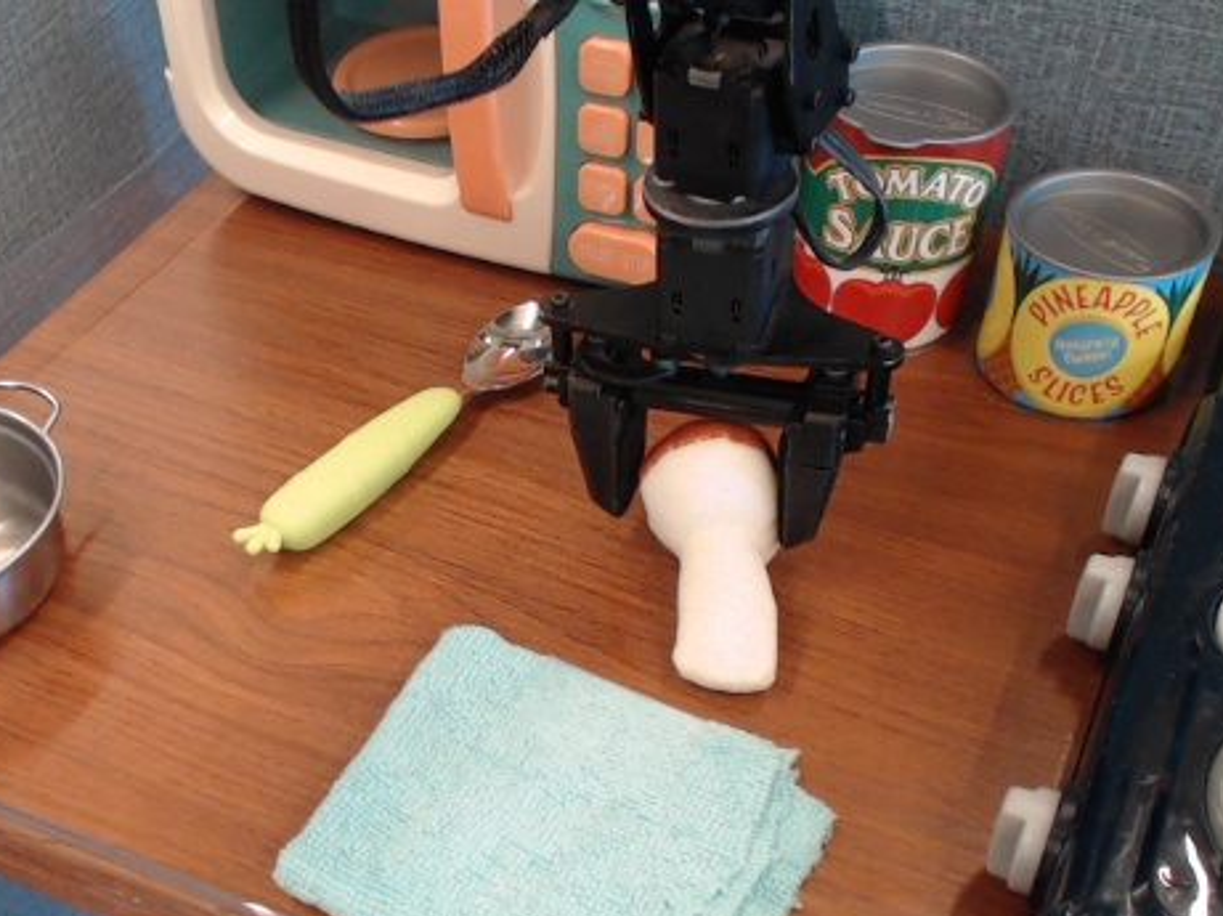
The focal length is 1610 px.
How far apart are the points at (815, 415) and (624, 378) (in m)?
0.06
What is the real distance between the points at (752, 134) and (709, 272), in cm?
4.2
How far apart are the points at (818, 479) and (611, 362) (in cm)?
6.8
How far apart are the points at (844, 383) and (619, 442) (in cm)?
6.8
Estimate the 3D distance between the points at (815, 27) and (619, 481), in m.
0.15
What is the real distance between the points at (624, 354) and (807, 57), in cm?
11.5
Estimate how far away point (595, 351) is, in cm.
46.0
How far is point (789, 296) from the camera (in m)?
0.46
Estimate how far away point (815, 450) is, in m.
0.45
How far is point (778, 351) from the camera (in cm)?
43.7
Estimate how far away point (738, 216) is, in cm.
40.3
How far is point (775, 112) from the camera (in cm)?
39.1
